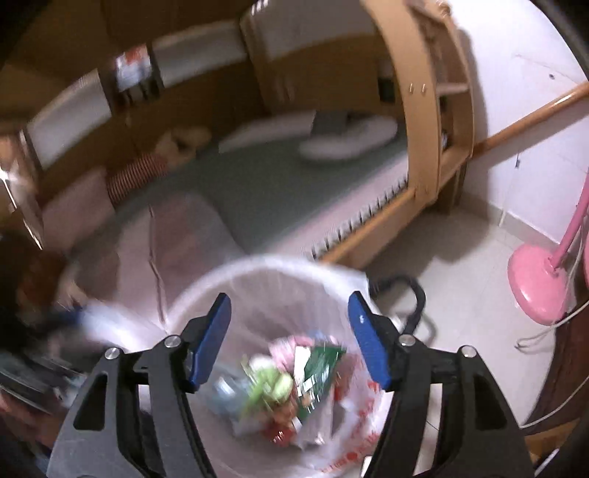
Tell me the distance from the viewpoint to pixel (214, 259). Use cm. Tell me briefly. The depth of pixel (214, 259) is 43.2 centimeters.
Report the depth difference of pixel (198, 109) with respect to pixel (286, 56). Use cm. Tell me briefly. Measured from the camera, pixel (198, 109) sits behind pixel (286, 56) by 21.4 centimeters.
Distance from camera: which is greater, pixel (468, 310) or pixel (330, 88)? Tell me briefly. Ranking pixel (468, 310) and pixel (330, 88) by depth, the farther comes out as pixel (330, 88).
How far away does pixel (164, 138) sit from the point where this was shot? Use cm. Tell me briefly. Looking through the camera, pixel (164, 138) is about 110.4 centimeters away.
